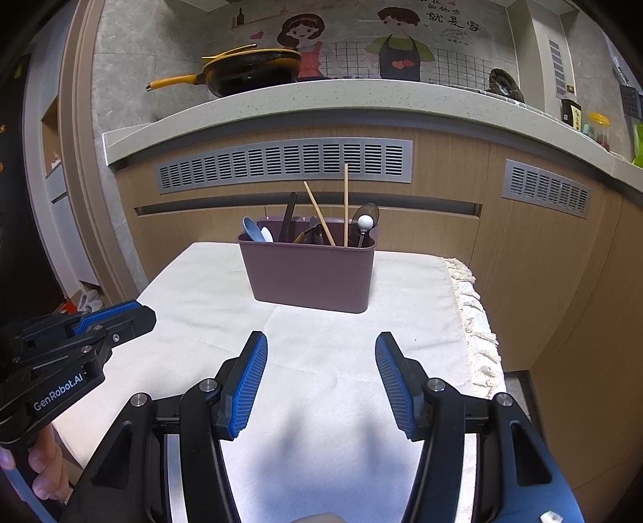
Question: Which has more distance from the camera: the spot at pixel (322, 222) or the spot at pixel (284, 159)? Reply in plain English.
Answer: The spot at pixel (284, 159) is further.

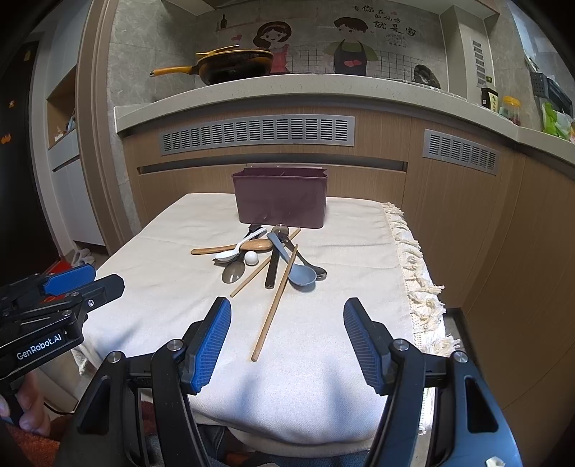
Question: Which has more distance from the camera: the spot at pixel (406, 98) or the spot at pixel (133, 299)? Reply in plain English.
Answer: The spot at pixel (406, 98) is further.

